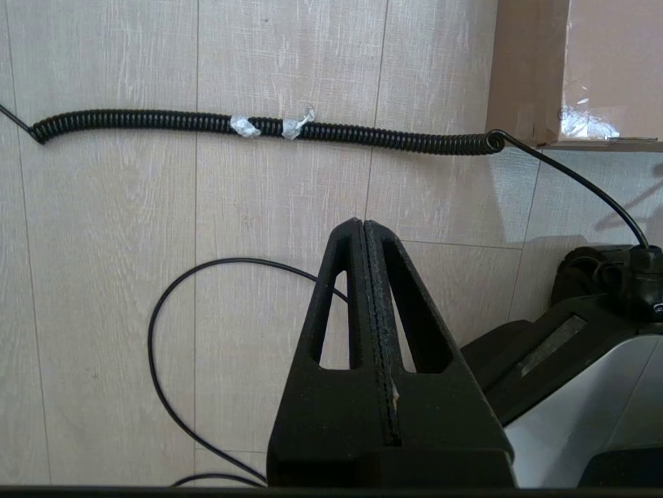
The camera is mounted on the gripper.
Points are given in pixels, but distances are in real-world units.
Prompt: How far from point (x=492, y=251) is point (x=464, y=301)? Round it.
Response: 3 inches

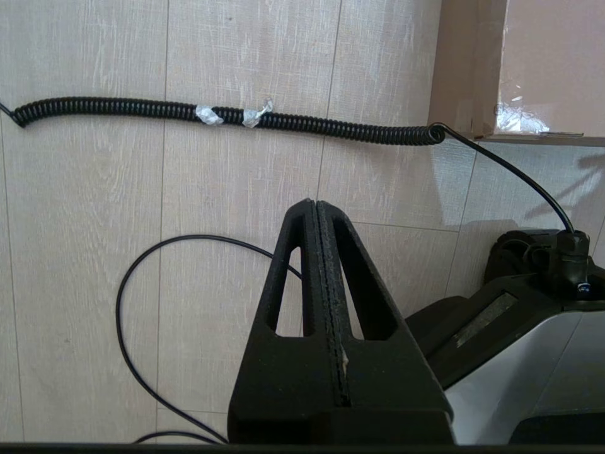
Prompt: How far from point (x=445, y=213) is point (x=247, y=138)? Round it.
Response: 11 inches

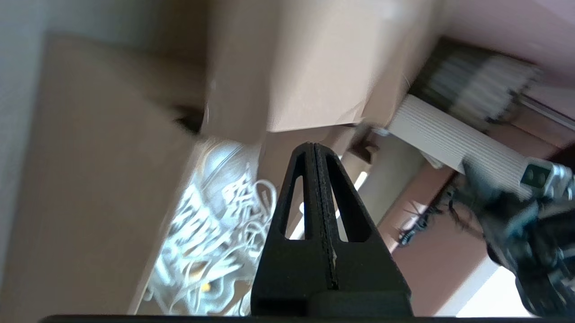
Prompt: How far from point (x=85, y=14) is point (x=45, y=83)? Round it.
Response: 2 inches

